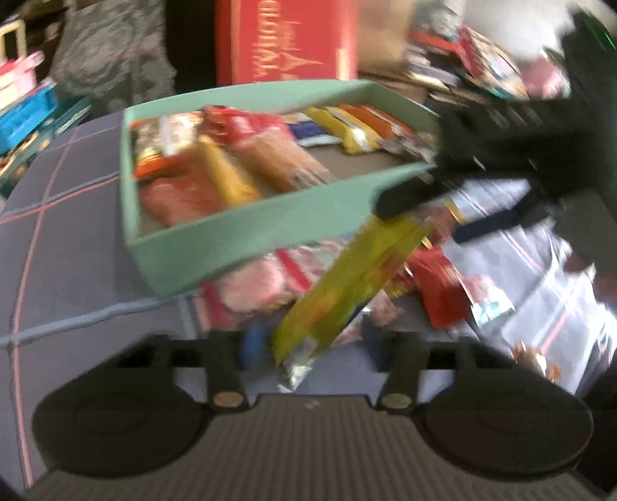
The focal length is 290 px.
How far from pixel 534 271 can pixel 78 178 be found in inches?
20.78

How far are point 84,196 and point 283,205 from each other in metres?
0.231

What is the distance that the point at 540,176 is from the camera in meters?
0.097

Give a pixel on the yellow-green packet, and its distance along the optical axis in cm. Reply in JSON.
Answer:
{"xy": [346, 285], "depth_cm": 14.7}

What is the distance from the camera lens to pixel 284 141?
0.839ft

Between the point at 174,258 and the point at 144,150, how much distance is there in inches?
5.72

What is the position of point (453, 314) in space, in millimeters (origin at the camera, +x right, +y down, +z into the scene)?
(102, 48, 185)

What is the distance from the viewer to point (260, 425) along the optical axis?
0.051m

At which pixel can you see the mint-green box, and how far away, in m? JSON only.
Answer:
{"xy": [231, 231], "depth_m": 0.167}

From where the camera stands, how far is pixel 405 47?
752 millimetres

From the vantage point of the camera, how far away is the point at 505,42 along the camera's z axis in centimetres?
87.7

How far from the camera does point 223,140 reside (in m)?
0.279

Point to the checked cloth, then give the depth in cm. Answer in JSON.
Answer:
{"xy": [77, 231], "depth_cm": 19.8}

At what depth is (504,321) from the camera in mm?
193

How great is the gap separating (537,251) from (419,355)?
11.81 inches

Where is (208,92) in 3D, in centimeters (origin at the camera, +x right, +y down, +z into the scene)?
(-12.7, -19.2, 30.1)

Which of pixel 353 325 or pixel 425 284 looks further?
pixel 425 284

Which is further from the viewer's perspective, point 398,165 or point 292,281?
point 398,165

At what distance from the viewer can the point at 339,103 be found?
41.0 centimetres

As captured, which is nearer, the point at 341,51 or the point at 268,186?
the point at 268,186
